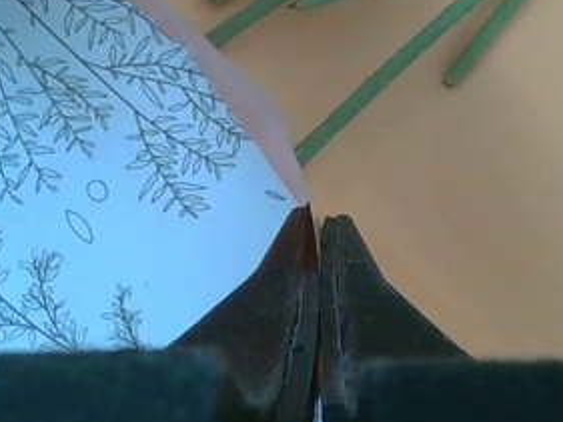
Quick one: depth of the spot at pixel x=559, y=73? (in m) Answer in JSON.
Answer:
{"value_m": 0.237}
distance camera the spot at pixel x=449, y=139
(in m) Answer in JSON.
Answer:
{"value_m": 0.235}
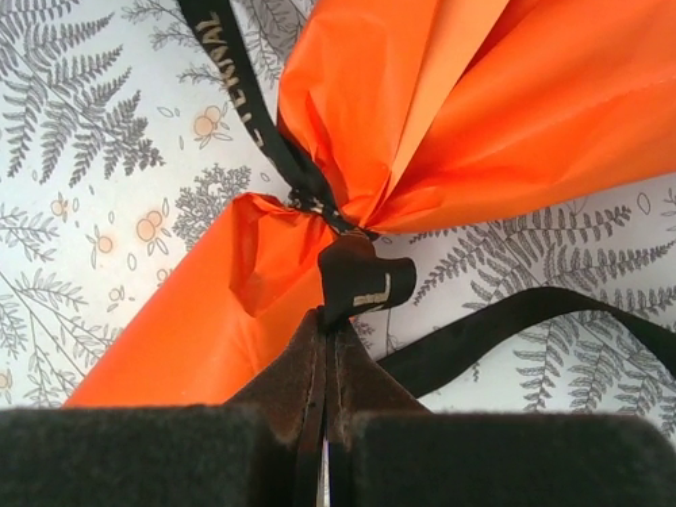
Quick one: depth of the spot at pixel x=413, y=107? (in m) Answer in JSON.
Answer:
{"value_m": 0.186}
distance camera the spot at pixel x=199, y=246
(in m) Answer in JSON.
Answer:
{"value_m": 0.209}
